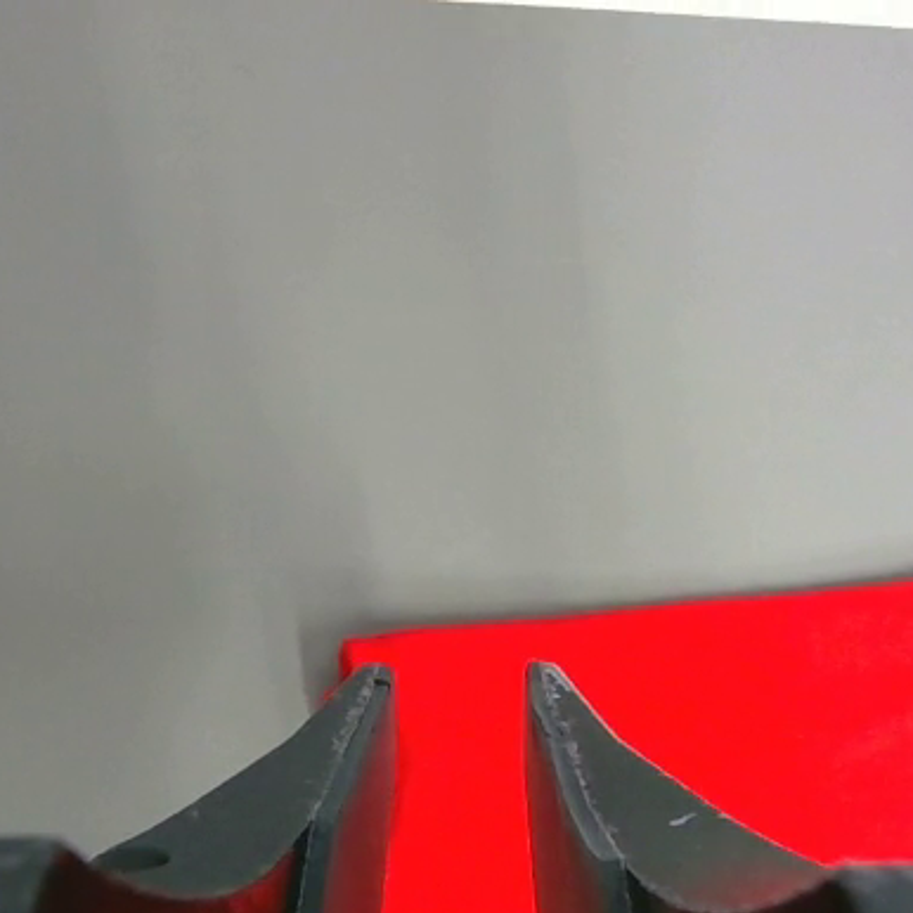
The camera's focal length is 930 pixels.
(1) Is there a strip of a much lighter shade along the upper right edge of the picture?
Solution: Yes, there is.
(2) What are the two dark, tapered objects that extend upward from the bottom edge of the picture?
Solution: The gripper's fingers.
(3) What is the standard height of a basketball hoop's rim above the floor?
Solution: The rim of a standard basketball hoop is 10 feet, or about 3.05 metres, above the floor.
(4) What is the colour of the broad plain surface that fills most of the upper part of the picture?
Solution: The broad surface is grey.
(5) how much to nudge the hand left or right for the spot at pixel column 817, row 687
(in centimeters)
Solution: Right: 10.1 cm.
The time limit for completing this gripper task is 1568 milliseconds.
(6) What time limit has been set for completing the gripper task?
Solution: 1568 milliseconds.
